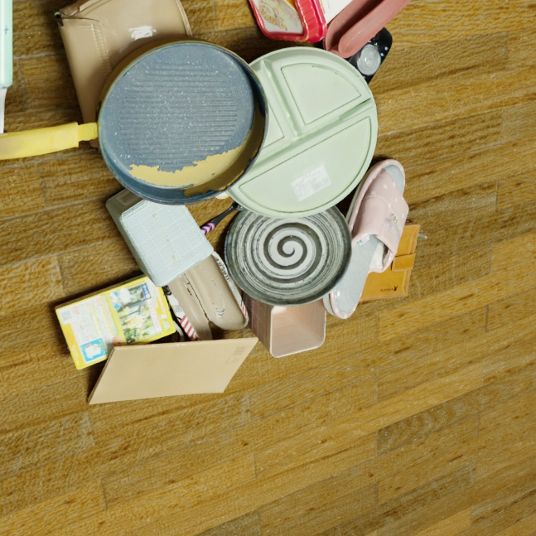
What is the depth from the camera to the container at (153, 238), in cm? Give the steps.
Edge pixels: (124, 189), (179, 276)
Real span parallel to the image plane ~ 13.3 cm
Apparent span = sqrt((179 - 124)**2 + (276 - 189)**2) = 103 px
Focal length ~ 760 px
Depth = focal length * real span / apparent span = 760 * 13.3 / 103 = 98.1 cm
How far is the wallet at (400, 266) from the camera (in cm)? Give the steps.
Edge pixels: (408, 223), (383, 299)
Real span parallel to the image plane ~ 13.0 cm
Apparent span = sqrt((408 - 383)**2 + (299 - 223)**2) = 80 px
Depth = focal length * real span / apparent span = 760 * 13.0 / 80 = 123.5 cm
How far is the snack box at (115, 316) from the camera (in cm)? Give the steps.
Edge pixels: (65, 339), (167, 301)
Real span parallel to the image plane ~ 14.6 cm
Apparent span = sqrt((167 - 65)**2 + (339 - 301)**2) = 109 px
Depth = focal length * real span / apparent span = 760 * 14.6 / 109 = 101.8 cm
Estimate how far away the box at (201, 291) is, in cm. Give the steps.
Edge pixels: (205, 258), (241, 329)
Real span parallel to the image plane ~ 11.1 cm
Apparent span = sqrt((241 - 205)**2 + (329 - 258)**2) = 80 px
Depth = focal length * real span / apparent span = 760 * 11.1 / 80 = 105.5 cm
